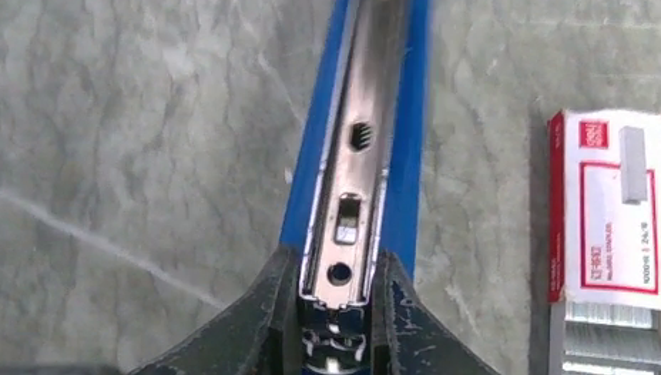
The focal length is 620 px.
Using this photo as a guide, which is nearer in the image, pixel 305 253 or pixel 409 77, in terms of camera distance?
pixel 305 253

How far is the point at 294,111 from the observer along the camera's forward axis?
0.726 feet

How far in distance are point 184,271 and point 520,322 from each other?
0.113m

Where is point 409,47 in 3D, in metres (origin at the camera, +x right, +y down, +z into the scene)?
(0.022, -0.038, 0.167)

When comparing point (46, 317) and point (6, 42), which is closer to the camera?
point (46, 317)

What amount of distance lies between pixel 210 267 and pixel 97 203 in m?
0.043

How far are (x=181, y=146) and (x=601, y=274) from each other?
0.480 feet

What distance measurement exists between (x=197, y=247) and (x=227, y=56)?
0.232ft

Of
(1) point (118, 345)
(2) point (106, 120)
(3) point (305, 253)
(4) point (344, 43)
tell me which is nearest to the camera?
(3) point (305, 253)

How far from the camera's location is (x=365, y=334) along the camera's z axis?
0.136m

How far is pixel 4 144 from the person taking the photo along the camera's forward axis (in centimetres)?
21.3

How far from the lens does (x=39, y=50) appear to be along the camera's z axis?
0.733 ft

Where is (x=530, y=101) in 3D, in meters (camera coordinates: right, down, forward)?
(0.076, -0.032, 0.227)

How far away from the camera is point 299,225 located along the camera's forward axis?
0.147m

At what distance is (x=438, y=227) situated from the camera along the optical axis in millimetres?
212

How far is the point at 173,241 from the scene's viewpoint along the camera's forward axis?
0.207 metres

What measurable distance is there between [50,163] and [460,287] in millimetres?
144

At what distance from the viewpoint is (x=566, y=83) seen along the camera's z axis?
23.0 centimetres

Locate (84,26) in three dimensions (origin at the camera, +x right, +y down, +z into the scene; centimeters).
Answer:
(-8.8, -5.8, 22.7)

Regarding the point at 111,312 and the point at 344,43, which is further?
the point at 111,312

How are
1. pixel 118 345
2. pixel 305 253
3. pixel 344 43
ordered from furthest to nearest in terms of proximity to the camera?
pixel 118 345
pixel 344 43
pixel 305 253

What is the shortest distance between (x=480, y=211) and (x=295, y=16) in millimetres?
100

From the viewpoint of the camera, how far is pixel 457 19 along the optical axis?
23.6 centimetres
